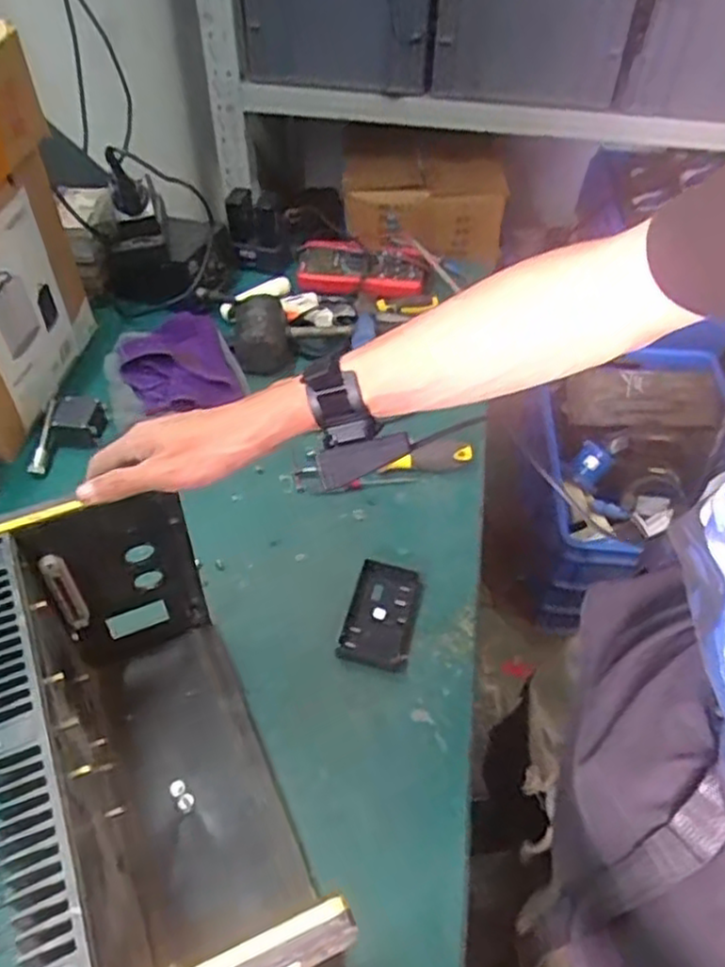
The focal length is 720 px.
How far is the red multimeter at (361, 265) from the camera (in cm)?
108.3
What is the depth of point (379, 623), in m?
0.722
